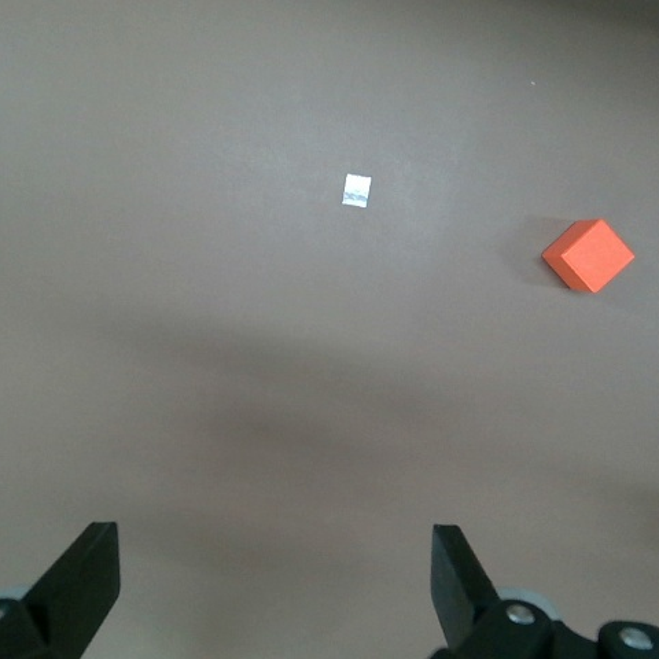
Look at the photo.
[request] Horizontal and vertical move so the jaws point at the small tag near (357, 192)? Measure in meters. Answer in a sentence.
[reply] Relative to where the gripper currently aims, the small tag near (357, 192) lies 0.056m right and 0.171m up.
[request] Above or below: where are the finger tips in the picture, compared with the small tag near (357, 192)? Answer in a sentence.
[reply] In the picture, the finger tips are below the small tag near (357, 192).
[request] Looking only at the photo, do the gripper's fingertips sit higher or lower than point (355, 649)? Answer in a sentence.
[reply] In the photo, the gripper's fingertips appear higher than point (355, 649).
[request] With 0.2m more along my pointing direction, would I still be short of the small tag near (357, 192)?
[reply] yep
